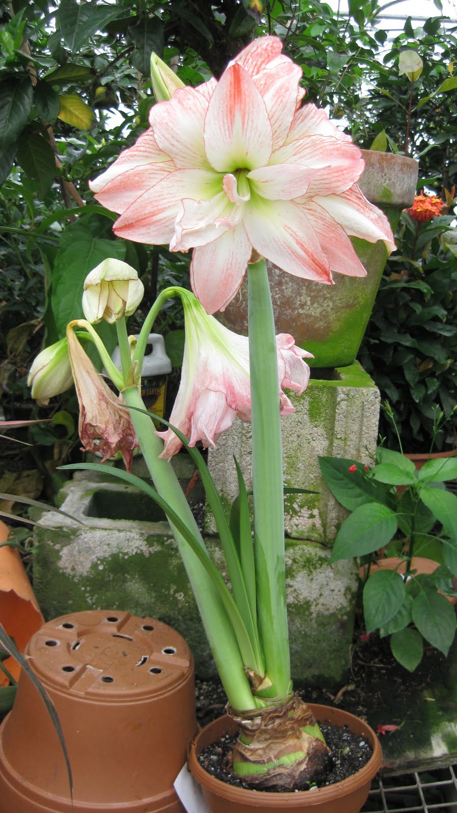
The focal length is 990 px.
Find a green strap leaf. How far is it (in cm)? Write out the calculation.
Pixel: (195, 549)
Opposite edges: (100, 463), (257, 663)
Apparent span = √((257 - 100)² + (663 - 463)²) = 254 px
Physical span ≈ 21.5 cm
Distance = focal length · physical span / apparent span = 990 · 21.5 / 254 = 83.8 cm
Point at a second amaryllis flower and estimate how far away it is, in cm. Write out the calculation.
Pixel: (245, 181)
Opposite edges: (120, 156), (383, 215)
Apparent span = √((383 - 120)² + (215 - 156)²) = 270 px
Physical span ≈ 18.2 cm
Distance = focal length · physical span / apparent span = 990 · 18.2 / 270 = 66.7 cm
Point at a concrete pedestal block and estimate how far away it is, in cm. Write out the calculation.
Pixel: (165, 584)
Opposite edges: (36, 532), (351, 630)
Apparent span = √((351 - 36)² + (630 - 532)²) = 330 px
Physical span ≈ 39.0 cm
Distance = focal length · physical span / apparent span = 990 · 39.0 / 330 = 117.0 cm
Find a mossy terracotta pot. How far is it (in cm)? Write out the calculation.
Pixel: (348, 294)
Opposite edges: (296, 343), (413, 161)
Apparent span = √((413 - 296)² + (343 - 161)²) = 216 px
Physical span ≈ 25.1 cm
Distance = focal length · physical span / apparent span = 990 · 25.1 / 216 = 115.0 cm
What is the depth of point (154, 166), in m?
0.681
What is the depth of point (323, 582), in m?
1.157
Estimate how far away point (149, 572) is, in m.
1.172
